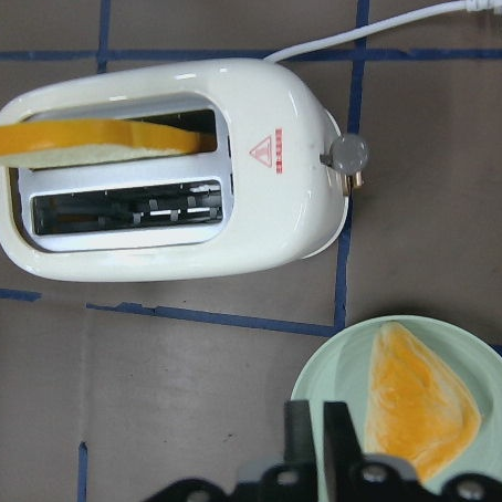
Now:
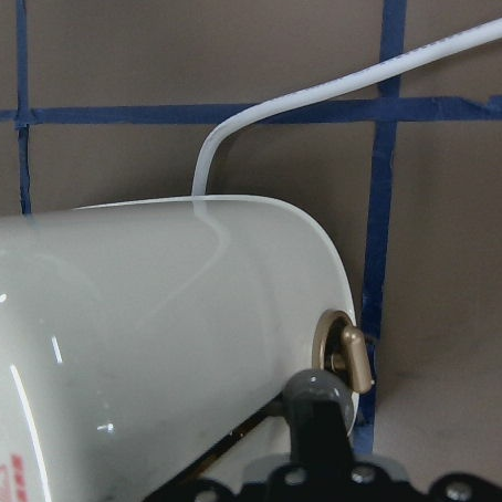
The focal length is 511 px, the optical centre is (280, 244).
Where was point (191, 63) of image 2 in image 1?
[240, 25]
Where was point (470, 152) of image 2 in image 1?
[401, 75]
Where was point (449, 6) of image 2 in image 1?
[391, 4]
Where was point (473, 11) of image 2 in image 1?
[402, 7]
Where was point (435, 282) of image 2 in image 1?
[384, 143]
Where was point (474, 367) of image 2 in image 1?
[404, 186]
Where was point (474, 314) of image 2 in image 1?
[404, 158]
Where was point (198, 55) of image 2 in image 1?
[245, 20]
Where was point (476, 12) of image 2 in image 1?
[403, 8]
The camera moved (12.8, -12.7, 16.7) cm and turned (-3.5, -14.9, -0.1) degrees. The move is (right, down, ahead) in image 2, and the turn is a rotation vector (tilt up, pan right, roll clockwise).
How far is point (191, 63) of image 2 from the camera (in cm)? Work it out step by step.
In image 1: (240, 25)
Lens distortion: small
Corrected for the turn = (240, 25) rotated by (3.5, 14.9, 0.1) degrees = (375, -16)
Parallax in x = 375 − 191 = 184 px
Pixels from centre = 375 − 280 = 95 px
Depth = (focal length × move right − pixels from centre × move ahead) / parallax = (511 × 12.8 − 95 × 16.7) / 184 = (6540.8 − 1586.5) / 184 = 4954.3 / 184 = 26.9 cm
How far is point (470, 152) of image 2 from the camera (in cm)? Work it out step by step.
In image 1: (401, 75)
Lens distortion: small
Corrected for the turn = (401, 75) rotated by (3.5, 14.9, 0.1) degrees = (560, 20)
Parallax in y = 20 − 152 = -132 px
Pixels from centre = 20 − 244 = -224 px
Depth = (focal length × move down − pixels from centre × move ahead) / parallax = (511 × (-12.7) − (-224) × 16.7) / (-132) = (-6489.7 − (-3740.8)) / (-132) = -2748.9 / (-132) = 20.8 cm
